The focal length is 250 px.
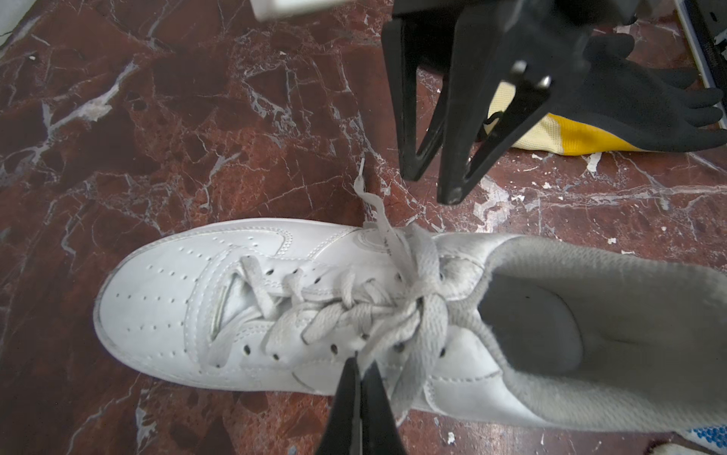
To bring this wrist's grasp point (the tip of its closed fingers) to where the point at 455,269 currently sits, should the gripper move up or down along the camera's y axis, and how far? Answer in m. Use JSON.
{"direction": "up", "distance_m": 0.037}

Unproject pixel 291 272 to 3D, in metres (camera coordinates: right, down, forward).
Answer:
(-0.033, 0.020, 0.119)

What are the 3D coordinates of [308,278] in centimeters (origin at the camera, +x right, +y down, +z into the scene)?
(-2.4, 2.2, 11.3)

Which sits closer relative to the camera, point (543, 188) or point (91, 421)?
point (91, 421)

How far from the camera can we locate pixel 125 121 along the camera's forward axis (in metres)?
0.217

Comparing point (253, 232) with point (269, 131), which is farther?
point (269, 131)

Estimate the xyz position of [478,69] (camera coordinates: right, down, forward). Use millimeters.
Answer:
(44, -55, 96)

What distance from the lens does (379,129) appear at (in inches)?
9.26

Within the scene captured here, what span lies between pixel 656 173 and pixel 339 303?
1.102 ft

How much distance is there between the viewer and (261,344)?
106mm

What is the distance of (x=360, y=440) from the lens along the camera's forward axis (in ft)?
0.212

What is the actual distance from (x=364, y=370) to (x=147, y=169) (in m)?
0.229

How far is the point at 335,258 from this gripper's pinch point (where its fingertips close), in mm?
48

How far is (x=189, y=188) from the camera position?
203 mm

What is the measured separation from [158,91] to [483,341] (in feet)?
0.993

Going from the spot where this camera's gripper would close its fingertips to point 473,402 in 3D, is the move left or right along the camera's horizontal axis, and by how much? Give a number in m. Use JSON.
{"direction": "right", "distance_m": 0.036}

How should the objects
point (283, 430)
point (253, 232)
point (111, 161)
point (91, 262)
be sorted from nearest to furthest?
1. point (253, 232)
2. point (283, 430)
3. point (91, 262)
4. point (111, 161)

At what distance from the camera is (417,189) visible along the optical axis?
220 mm

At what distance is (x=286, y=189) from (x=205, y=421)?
0.509 feet

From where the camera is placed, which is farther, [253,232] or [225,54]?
[225,54]

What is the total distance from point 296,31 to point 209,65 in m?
0.092

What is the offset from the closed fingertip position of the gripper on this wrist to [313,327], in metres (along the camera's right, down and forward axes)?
(-0.018, -0.015, 0.003)

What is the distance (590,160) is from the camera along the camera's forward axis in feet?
0.801

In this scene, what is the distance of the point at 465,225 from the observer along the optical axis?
0.701 ft

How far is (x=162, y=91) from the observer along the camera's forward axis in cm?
22.8

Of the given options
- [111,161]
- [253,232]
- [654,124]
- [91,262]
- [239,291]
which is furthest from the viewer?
[654,124]

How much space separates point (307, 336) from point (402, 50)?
0.131 meters
